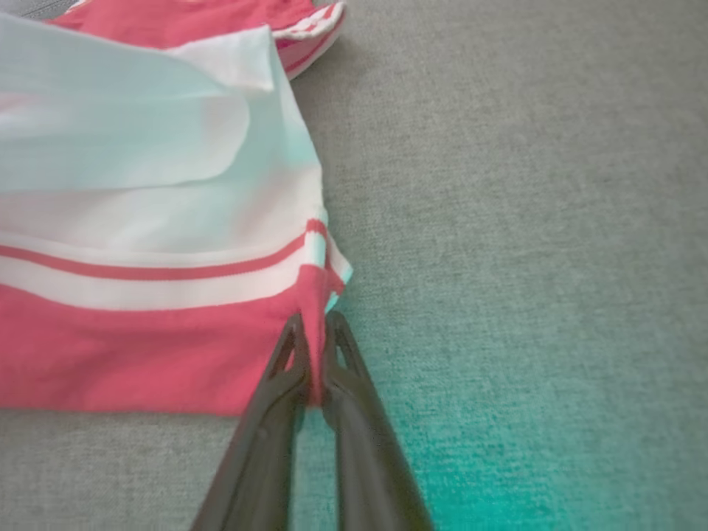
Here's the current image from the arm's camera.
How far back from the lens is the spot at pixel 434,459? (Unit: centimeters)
It's 9.5 cm away.
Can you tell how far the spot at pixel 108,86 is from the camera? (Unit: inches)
That's 3.8 in.
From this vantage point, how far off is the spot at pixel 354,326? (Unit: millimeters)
111 mm.
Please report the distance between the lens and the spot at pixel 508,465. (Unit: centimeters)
The depth is 9.4 cm.
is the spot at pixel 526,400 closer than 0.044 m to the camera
no
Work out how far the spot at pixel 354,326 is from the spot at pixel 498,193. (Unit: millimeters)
approx 65 mm
